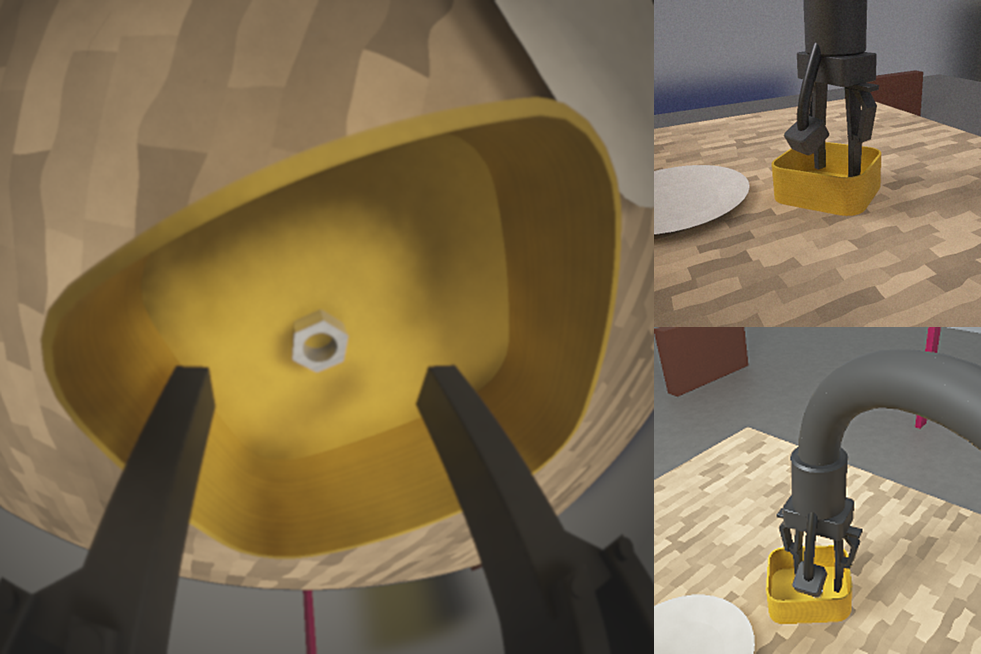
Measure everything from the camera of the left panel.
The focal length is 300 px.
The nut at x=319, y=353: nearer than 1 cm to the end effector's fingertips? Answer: no
